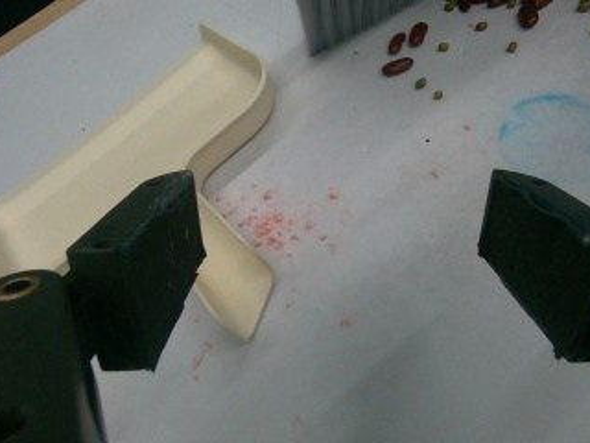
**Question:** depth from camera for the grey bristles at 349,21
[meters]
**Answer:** Around 0.229 meters

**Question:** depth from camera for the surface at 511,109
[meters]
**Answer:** Around 0.175 meters

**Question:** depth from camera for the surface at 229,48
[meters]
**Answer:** Around 0.241 meters

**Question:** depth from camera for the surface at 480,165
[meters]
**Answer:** Around 0.166 meters

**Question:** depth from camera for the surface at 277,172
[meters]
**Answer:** Around 0.198 meters

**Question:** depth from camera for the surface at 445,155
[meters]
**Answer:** Around 0.174 meters

